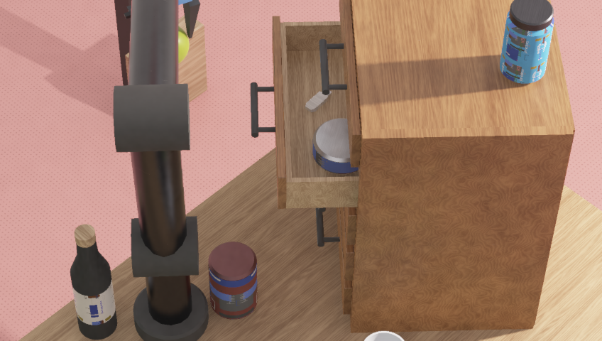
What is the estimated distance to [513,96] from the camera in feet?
7.398

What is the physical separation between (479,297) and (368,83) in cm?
42.3

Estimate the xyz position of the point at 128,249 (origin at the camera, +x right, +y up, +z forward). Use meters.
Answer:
(-0.401, -0.183, 3.844)

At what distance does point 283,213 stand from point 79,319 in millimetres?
394

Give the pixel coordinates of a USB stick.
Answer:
[316,101]

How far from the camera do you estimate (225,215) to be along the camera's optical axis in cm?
269.9

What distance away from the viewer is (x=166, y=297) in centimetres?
246.1

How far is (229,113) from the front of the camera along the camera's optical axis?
4121 millimetres

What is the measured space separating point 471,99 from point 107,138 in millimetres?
1945

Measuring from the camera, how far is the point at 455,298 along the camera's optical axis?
249.3 centimetres

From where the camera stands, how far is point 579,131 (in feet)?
13.431

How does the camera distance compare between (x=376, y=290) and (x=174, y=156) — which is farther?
(x=376, y=290)

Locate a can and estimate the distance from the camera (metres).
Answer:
[233, 280], 2.484 metres

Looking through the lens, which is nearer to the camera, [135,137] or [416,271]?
[135,137]

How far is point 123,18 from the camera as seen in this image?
3.888m

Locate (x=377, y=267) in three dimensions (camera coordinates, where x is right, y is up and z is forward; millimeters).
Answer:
(112, -142, 2425)

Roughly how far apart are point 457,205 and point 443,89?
173 mm

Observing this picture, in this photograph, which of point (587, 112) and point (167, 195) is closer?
point (167, 195)

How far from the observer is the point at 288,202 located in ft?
7.683
